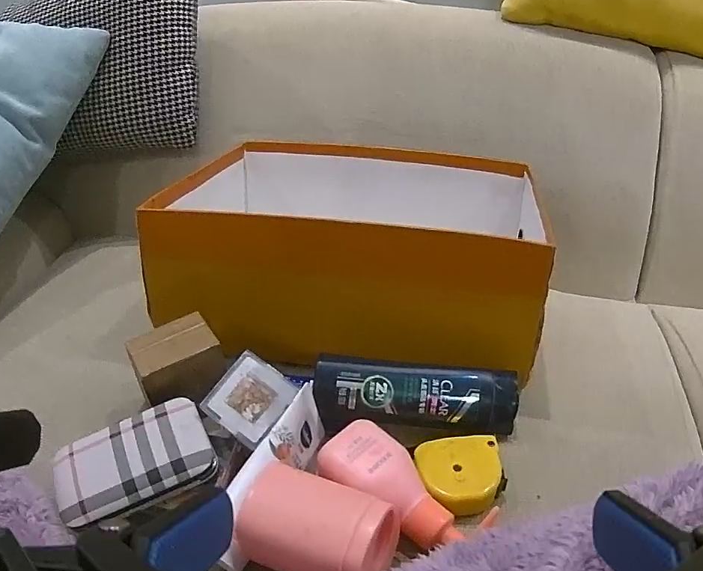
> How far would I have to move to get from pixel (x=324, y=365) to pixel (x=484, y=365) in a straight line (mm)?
Roughly 112 mm.
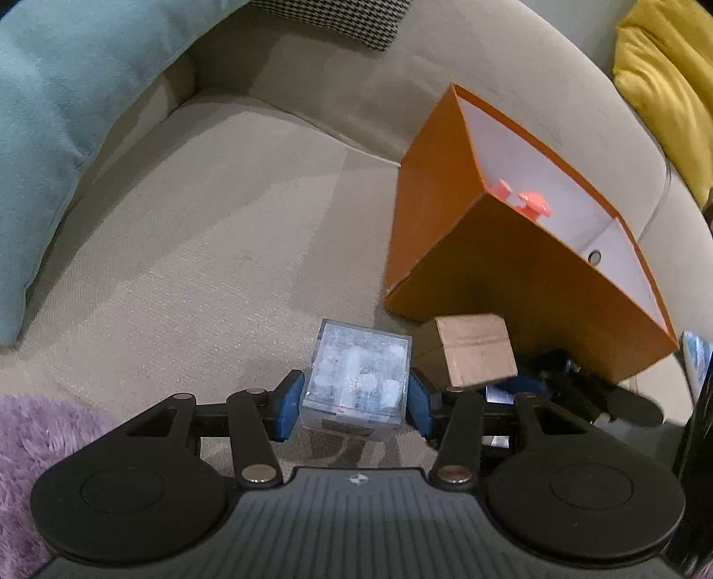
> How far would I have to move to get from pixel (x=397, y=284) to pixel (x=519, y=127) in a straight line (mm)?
Roughly 231 mm.
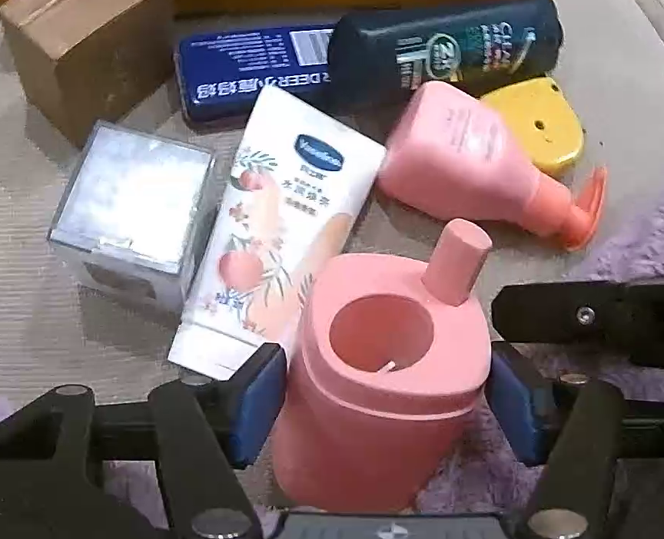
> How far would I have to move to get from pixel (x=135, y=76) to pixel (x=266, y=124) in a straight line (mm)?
Roughly 58 mm.
